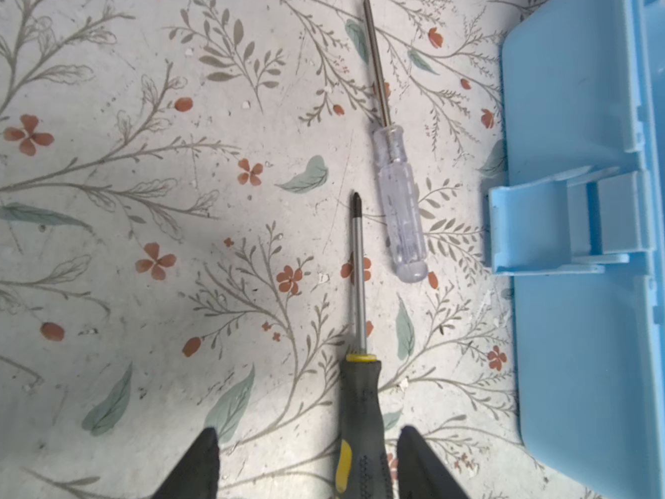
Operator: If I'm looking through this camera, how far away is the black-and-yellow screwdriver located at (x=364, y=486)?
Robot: 139 millimeters
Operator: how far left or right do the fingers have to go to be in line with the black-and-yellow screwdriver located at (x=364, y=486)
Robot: right 25 millimeters
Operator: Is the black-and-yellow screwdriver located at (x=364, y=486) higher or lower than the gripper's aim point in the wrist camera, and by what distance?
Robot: down 55 millimeters
